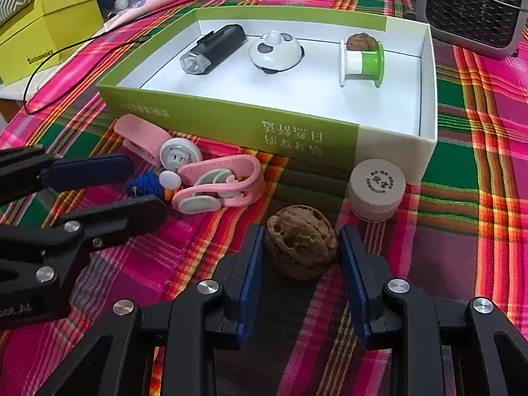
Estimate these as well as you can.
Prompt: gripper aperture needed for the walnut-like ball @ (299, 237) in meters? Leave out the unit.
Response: 0.027

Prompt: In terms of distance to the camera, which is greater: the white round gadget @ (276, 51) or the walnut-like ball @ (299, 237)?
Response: white round gadget

